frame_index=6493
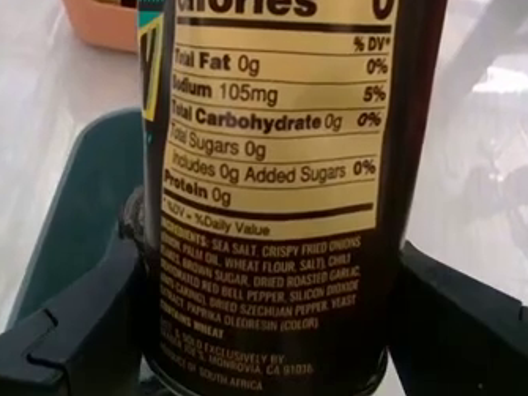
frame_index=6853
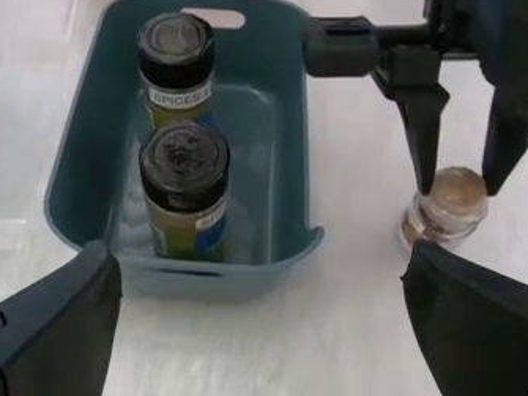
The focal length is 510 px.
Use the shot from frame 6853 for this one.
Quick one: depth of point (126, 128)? 0.365 m
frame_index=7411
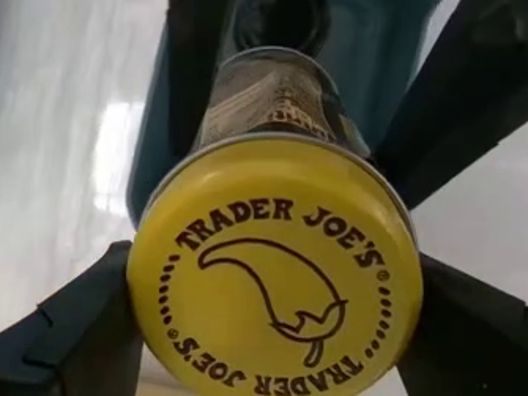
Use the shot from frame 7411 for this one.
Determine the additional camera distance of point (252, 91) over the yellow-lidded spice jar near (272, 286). 0.033 m
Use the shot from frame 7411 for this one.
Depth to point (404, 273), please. 0.079 m
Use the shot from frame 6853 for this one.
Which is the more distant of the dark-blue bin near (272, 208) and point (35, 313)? the dark-blue bin near (272, 208)
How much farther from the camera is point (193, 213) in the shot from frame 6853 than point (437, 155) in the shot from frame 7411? 0.143 m
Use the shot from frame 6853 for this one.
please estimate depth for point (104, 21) 0.324 m
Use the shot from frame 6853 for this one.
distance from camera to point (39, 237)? 0.321 m
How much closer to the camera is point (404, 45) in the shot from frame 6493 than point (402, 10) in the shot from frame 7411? 0.245 m
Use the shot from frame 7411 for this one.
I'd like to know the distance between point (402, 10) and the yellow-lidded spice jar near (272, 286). 0.286 m
